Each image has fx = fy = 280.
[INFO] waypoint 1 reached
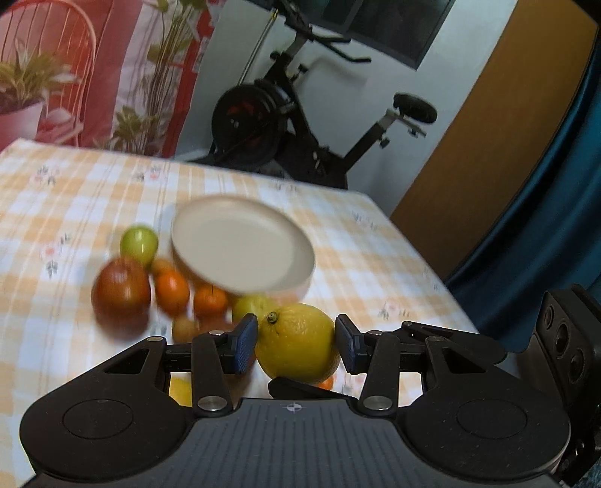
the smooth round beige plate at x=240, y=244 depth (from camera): 378 mm
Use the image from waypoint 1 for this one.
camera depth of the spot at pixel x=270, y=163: 1556 mm
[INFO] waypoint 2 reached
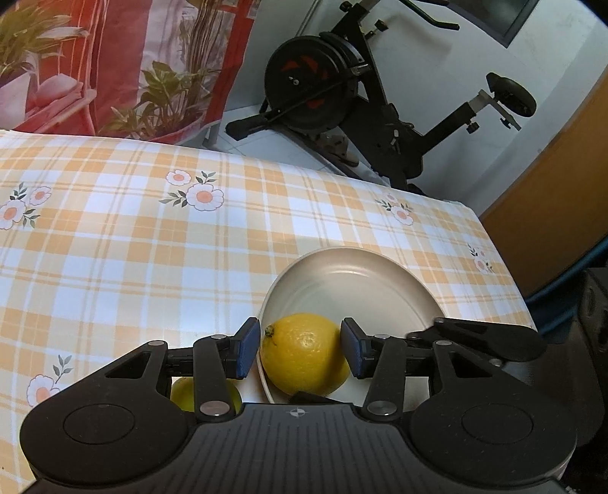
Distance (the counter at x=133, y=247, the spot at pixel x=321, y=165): 1204 mm
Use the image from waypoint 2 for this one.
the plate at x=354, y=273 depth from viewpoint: 264 mm
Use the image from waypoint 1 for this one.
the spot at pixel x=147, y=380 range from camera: 65 mm
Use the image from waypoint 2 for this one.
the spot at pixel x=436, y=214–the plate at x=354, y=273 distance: 264 mm
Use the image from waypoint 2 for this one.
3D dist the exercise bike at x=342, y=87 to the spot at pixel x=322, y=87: 89 mm
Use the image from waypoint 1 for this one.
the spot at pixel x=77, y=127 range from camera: 511 mm
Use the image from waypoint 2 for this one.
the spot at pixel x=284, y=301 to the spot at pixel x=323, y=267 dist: 52 mm
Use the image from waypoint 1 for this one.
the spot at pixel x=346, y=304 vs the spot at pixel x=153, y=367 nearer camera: The spot at pixel x=153, y=367
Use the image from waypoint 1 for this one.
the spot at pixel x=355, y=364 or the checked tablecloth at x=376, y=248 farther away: The checked tablecloth at x=376, y=248
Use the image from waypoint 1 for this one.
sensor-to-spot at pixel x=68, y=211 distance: 285 mm
